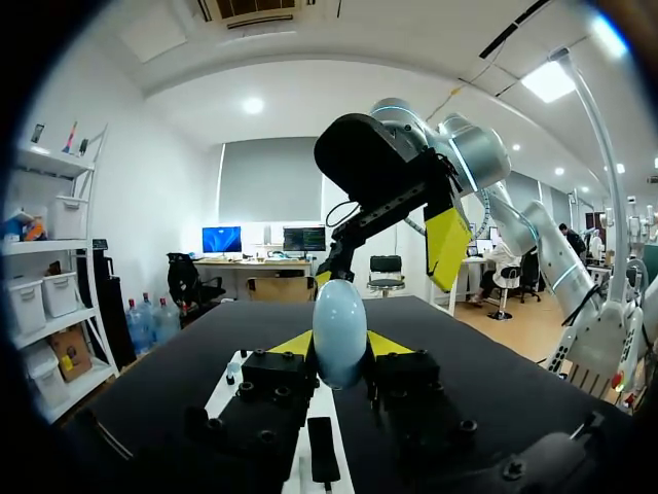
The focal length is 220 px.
| closer to camera (the case located at (x=340, y=331) vs pixel (x=249, y=148)) | The case located at (x=340, y=331) |
| pixel (x=496, y=186) depth from viewpoint | 0.5 meters |
| pixel (x=293, y=253) depth from viewpoint | 2.8 meters |
| distance pixel (x=293, y=253) to pixel (x=317, y=416) | 2.7 meters |
| pixel (x=190, y=235) vs pixel (x=317, y=416) closest | Pixel (x=317, y=416) |
